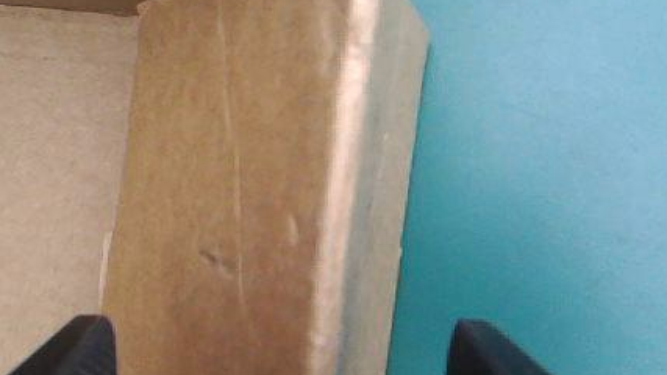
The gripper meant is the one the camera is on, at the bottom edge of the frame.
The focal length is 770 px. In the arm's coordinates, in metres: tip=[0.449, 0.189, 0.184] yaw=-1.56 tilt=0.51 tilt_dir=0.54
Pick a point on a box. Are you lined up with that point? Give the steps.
Box: pixel (71, 92)
Where the gripper would land: (280, 372)
Error right in the picture ≈ -0.090 m
Error up in the picture ≈ 0.062 m
Picture right, in the arm's axes = (cos(yaw), sin(yaw)) = (cos(-1.56), sin(-1.56)) = (0.011, -1.000)
Picture up, in the arm's axes = (-sin(yaw), cos(yaw)) = (1.000, 0.011)
Move = error right × picture right + error up × picture up = -0.090 × (0.011, -1.000) + 0.062 × (1.000, 0.011) = (0.061, 0.091) m
Target = tip + move = (0.449, 0.189) + (0.061, 0.091) = (0.510, 0.280) m
Length of the move = √(0.061² + 0.091²) = 0.110 m
Lined up (within 0.02 m)? 0.110 ≥ 0.02, so no
